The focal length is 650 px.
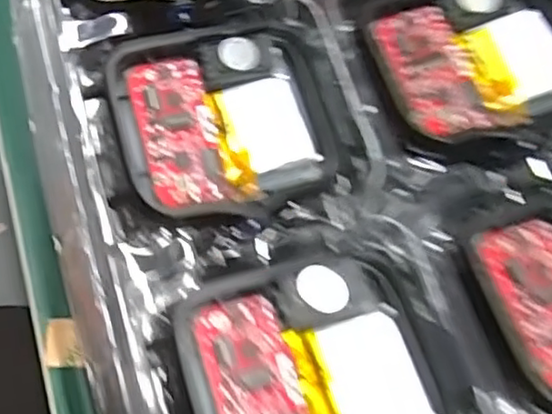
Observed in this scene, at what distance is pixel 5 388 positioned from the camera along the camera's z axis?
1.046 feet

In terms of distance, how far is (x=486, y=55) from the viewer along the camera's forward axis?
0.472ft

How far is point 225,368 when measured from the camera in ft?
0.368

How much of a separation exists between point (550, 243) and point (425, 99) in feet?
0.116

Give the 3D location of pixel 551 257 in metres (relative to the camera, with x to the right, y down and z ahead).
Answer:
(0.049, 0.009, 0.131)

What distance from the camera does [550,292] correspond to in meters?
0.128

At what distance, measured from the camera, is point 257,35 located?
0.132m

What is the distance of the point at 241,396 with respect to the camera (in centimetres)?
11.1

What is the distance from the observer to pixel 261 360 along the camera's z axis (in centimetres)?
11.4

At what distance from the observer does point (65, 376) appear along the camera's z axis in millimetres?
205

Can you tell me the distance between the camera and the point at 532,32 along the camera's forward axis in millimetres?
146

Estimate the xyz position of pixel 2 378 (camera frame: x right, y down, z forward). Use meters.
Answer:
(-0.139, 0.087, 0.318)

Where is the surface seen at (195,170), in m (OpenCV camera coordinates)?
(-0.016, -0.007, 0.122)

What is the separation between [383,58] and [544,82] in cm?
3.2

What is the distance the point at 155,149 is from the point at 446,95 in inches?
2.41
